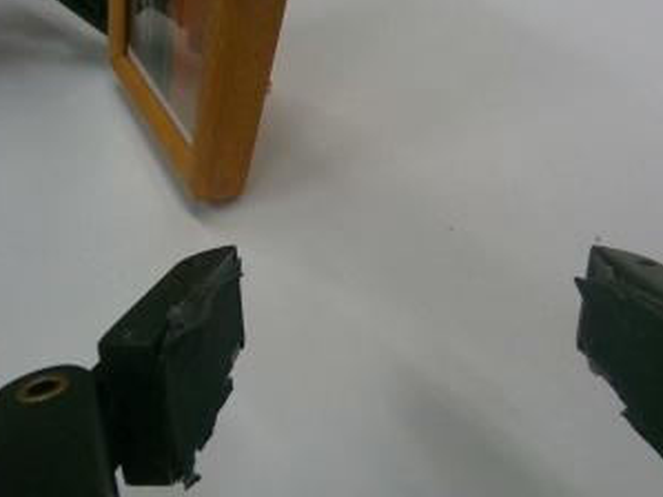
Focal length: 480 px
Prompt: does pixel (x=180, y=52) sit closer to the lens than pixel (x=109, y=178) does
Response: yep

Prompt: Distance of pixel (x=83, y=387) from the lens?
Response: 65 mm

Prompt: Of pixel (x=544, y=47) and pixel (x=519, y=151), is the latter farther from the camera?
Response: nope

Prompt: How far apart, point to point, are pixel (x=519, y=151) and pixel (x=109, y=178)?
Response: 182 mm

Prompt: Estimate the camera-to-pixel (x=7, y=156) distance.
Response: 236 mm

